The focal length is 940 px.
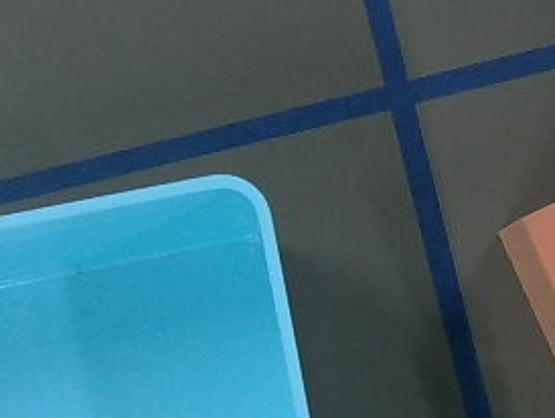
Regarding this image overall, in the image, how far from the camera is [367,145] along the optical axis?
38.5 centimetres

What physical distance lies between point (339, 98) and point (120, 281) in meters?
0.12

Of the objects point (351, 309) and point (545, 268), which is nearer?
point (545, 268)

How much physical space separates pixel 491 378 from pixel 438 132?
102 mm

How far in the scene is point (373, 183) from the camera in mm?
383

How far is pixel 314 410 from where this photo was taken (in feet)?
1.23

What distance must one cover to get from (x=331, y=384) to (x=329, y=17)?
0.15 m

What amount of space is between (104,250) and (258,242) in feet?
0.21

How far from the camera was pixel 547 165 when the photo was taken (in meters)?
0.38

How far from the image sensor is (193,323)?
38.0cm

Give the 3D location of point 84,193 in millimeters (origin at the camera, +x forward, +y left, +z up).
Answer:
(395, 80, 6)

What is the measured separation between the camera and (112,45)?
398mm

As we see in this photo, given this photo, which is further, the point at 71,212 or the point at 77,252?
the point at 77,252

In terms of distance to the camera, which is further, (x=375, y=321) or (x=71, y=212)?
(x=375, y=321)

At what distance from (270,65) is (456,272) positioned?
114 millimetres

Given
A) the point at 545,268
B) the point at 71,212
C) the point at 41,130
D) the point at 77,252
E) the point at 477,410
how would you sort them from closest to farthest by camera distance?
the point at 71,212, the point at 545,268, the point at 77,252, the point at 477,410, the point at 41,130

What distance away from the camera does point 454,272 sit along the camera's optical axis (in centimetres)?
37.7

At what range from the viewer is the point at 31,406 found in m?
0.38

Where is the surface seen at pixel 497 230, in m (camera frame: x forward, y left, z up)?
(0.377, -0.089, -0.009)

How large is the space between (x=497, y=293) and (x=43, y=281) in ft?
0.60

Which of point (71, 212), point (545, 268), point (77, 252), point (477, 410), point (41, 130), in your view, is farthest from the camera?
point (41, 130)

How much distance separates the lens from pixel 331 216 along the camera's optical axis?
0.38 meters

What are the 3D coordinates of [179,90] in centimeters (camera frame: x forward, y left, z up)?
(39.4, 4.0, 4.9)
